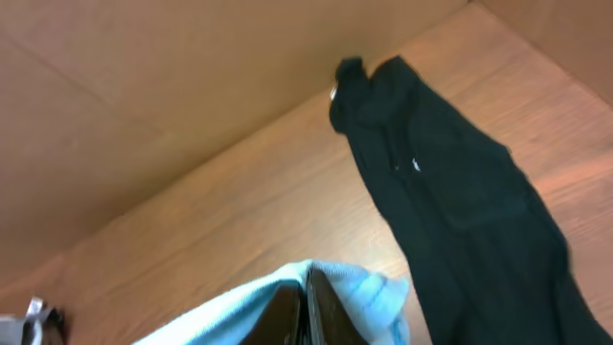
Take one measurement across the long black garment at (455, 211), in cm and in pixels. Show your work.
Real span ≈ 21.7 cm
Edge pixels: (396, 240), (525, 179)
Apparent span = sqrt((525 - 396)^2 + (240 - 179)^2) = 143 px
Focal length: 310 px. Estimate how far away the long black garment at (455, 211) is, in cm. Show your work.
Depth = focal length * real span / apparent span = 310 * 21.7 / 143 = 47.0 cm
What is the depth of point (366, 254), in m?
0.521
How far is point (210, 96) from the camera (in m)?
0.556
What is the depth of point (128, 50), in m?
0.427
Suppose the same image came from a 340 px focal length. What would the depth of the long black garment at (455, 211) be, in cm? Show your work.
Depth = focal length * real span / apparent span = 340 * 21.7 / 143 = 51.6 cm
